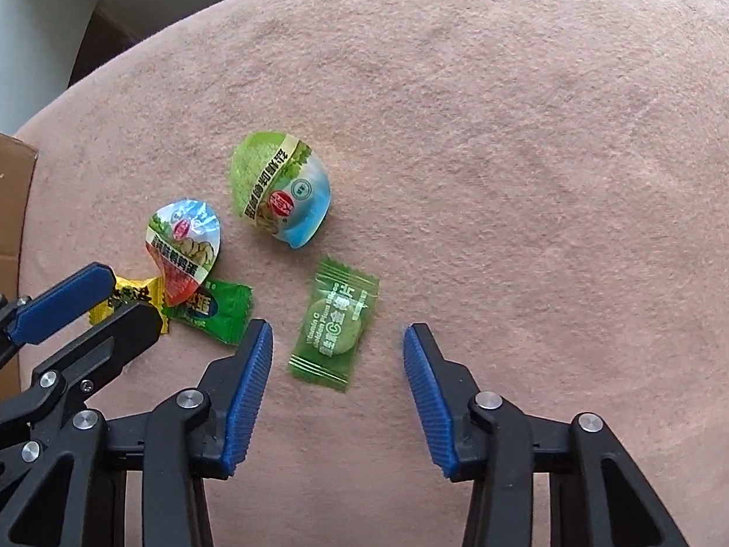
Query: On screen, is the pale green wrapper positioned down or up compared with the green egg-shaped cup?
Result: Down.
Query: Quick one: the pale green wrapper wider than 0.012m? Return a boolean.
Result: True
